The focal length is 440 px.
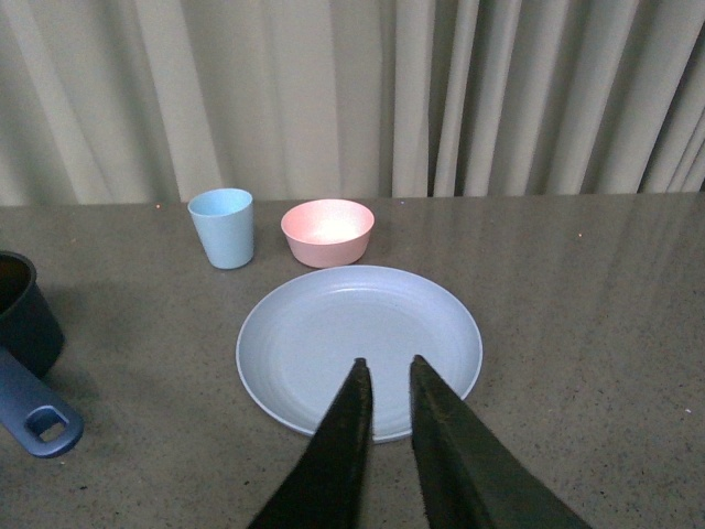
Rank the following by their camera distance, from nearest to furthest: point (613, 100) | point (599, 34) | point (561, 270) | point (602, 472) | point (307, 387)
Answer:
point (602, 472) → point (307, 387) → point (561, 270) → point (599, 34) → point (613, 100)

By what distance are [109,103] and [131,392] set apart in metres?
0.445

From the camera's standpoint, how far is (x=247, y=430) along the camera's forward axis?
355mm

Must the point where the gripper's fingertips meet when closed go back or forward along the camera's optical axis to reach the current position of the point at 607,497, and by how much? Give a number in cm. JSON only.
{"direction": "forward", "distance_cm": 20.3}

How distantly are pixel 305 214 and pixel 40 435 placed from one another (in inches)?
15.49

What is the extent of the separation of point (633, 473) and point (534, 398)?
85 millimetres

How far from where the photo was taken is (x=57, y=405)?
10.48 inches

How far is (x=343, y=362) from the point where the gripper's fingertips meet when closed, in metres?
0.312

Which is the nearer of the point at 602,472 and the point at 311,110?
the point at 602,472

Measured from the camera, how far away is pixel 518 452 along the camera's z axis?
0.333 meters

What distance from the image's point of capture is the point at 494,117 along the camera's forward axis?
0.631 metres

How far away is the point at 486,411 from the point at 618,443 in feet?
0.330

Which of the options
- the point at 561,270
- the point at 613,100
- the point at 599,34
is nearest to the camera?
the point at 561,270

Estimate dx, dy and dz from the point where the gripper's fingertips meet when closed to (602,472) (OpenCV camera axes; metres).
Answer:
(0.175, 0.126, 0.218)

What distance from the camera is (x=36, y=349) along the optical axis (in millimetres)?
397

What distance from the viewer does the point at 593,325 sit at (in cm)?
45.1

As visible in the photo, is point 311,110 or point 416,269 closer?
point 416,269

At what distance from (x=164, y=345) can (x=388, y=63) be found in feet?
1.548

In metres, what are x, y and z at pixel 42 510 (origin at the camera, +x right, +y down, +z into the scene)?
(-0.217, 0.168, 0.304)

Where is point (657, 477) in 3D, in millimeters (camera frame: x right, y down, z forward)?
(221, 151, 315)

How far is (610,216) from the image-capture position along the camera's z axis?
654mm

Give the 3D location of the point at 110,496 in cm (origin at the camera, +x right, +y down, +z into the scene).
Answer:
(-17.3, 16.2, 31.1)

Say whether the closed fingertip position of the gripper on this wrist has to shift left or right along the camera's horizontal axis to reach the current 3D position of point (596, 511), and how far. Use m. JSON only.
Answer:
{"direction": "right", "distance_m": 0.158}

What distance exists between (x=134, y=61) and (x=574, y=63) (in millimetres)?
628

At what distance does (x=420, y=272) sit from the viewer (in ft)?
1.747

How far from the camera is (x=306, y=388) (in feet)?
1.252
